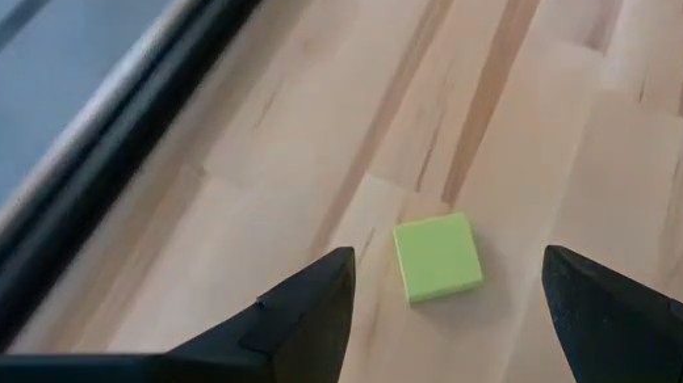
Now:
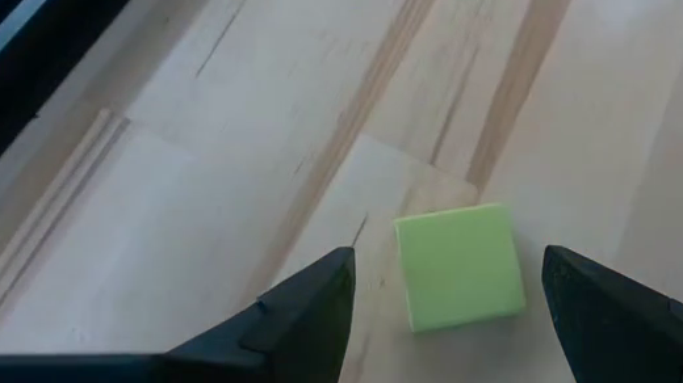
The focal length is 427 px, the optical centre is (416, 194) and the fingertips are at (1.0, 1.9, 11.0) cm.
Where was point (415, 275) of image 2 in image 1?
[409, 263]
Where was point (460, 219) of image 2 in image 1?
[437, 224]
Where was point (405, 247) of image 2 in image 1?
[401, 245]
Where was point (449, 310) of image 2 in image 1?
[433, 283]
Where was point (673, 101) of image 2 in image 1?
[583, 139]
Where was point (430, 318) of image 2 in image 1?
[420, 291]
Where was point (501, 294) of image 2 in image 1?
[466, 271]
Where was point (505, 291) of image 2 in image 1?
[468, 269]
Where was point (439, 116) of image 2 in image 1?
[420, 157]
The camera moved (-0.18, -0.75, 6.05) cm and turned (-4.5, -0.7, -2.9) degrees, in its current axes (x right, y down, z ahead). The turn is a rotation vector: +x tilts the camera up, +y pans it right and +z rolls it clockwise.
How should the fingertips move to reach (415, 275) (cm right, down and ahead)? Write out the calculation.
In image 1: (409, 263)
Lens distortion: small
Without the rotation = (409, 263) rotated by (4.5, 0.7, 2.9) degrees = (412, 229)
Parallax in y = 229 − 275 = -46 px
Pixels from centre = 229 − 194 = 35 px
Depth = (focal length × move down − pixels from centre × move ahead) ÷ parallax = (427 × (-0.75) − 35 × 6.05) ÷ (-46) = (-320.25 − 211.75) ÷ (-46) = -532 ÷ (-46) = 11.6 cm
Right of the camera = (x − centre x) × depth ÷ focal length = (415 − 416) × 11.6 ÷ 427 = 0.0 cm
Down from the camera = (y − centre y) × depth ÷ focal length = (275 − 194) × 11.6 ÷ 427 = 2.2 cm
Offset = (right, down, depth) − fingertips = (0.0, 2.2, 11.6) − (1.0, 1.9, 11.0) = (-1.0, 0.3, 0.6) cm
Between the fingers? maybe
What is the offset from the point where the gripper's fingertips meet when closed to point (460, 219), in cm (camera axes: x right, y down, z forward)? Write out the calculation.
In image 1: (437, 224)
Lens distortion: small
Without the rotation = (437, 224) rotated by (4.5, 0.7, 2.9) degrees = (441, 192)
Parallax in y = 192 − 219 = -27 px
Pixels from centre = 192 − 194 = -2 px
Depth = (focal length × move down − pixels from centre × move ahead) ÷ parallax = (427 × (-0.75) − (-2) × 6.05) ÷ (-27) = (-320.25 − (-12.1)) ÷ (-27) = -308.15 ÷ (-27) = 11.4 cm
Right of the camera = (x − centre x) × depth ÷ focal length = (460 − 416) × 11.4 ÷ 427 = 1.2 cm
Down from the camera = (y − centre y) × depth ÷ focal length = (219 − 194) × 11.4 ÷ 427 = 0.7 cm
Offset = (right, down, depth) − fingertips = (1.2, 0.7, 11.4) − (1.0, 1.9, 11.0) = (0.2, -1.2, 0.4) cm
Between the fingers? maybe
